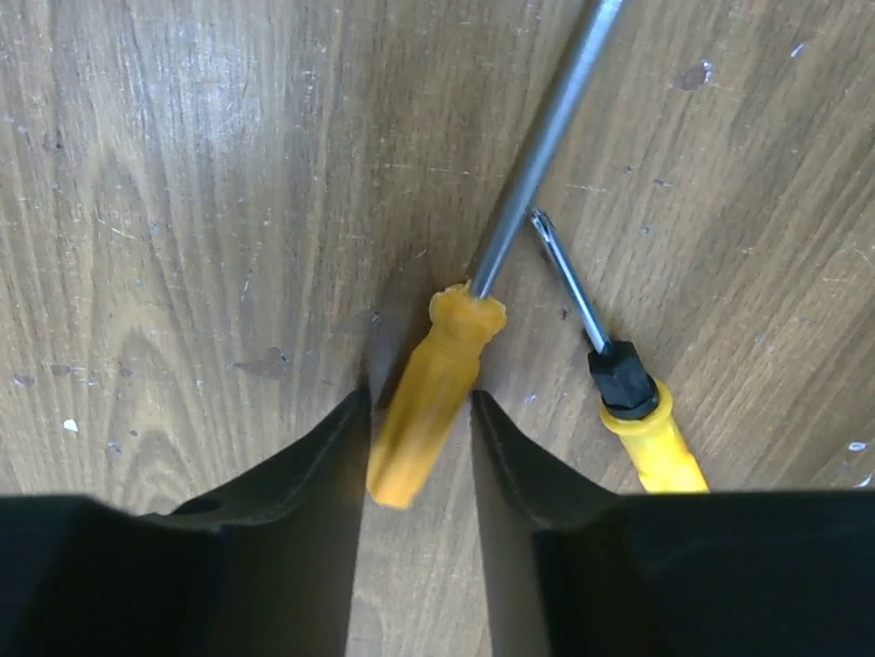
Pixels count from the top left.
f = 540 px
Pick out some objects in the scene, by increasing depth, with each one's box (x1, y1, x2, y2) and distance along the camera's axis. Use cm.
1. yellow screwdriver: [366, 0, 623, 508], 13.3 cm
2. yellow screwdriver: [532, 208, 708, 493], 13.8 cm

